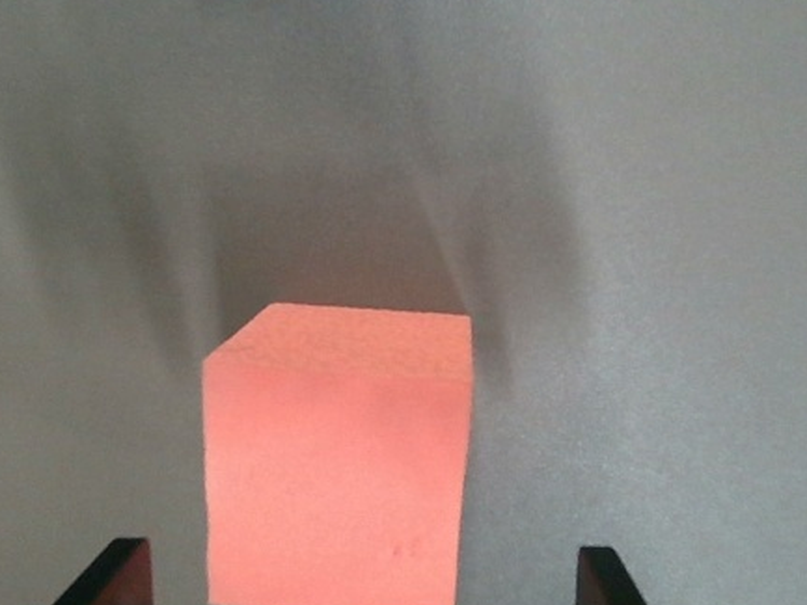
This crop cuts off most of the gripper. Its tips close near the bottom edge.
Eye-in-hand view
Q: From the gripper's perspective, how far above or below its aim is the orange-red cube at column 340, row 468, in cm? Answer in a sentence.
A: I'd say 2.7 cm up.
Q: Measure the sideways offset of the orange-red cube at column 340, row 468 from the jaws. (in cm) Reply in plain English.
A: For the orange-red cube at column 340, row 468: 0.5 cm to the left.
